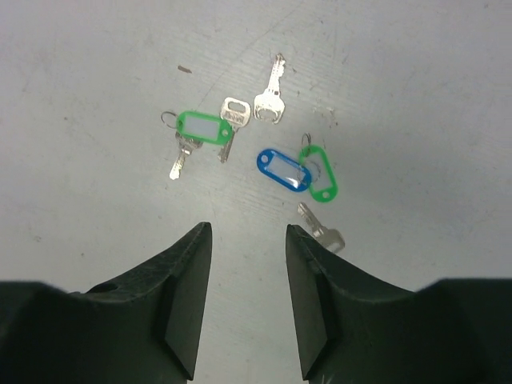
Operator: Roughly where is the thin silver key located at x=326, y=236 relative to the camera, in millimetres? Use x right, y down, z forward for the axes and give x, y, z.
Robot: (61, 39, 268)
